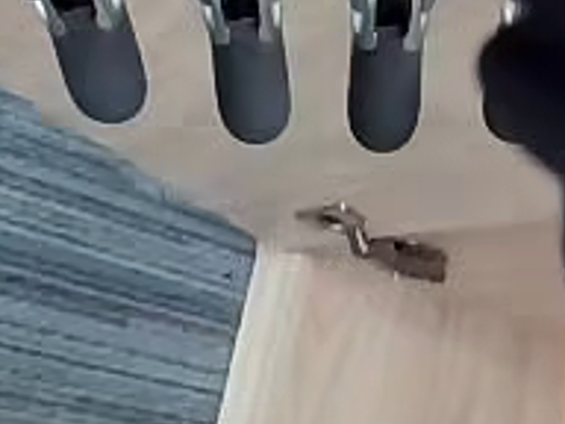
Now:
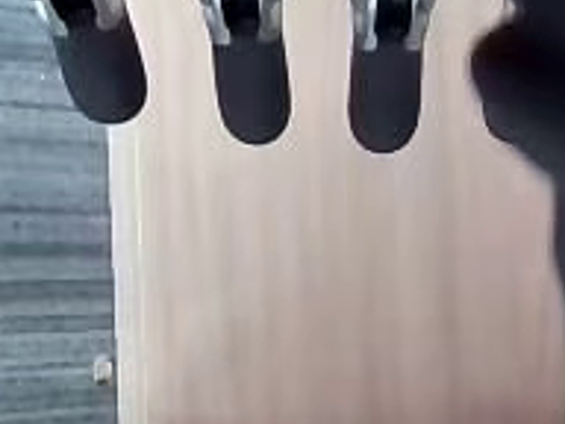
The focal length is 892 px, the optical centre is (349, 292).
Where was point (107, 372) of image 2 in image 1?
out of view
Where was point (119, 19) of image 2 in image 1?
on the gripper
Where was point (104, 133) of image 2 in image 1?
out of view
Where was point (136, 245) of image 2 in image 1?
out of view
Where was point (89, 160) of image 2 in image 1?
out of view
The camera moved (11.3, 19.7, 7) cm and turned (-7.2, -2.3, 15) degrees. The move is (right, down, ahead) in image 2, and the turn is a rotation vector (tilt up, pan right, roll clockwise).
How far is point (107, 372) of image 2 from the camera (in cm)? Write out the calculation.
Same point in image 1: out of view, so can't triangulate
Depth ≈ 60.3 cm
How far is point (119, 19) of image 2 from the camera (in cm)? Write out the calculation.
Same point in image 1: it moves with the camera, so can't triangulate
Depth ≈ 16.2 cm
